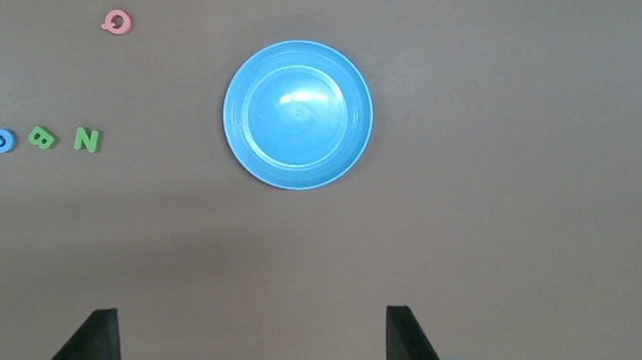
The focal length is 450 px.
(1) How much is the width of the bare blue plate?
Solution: Roughly 20.0 cm.
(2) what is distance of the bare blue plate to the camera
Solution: Roughly 62.0 cm.
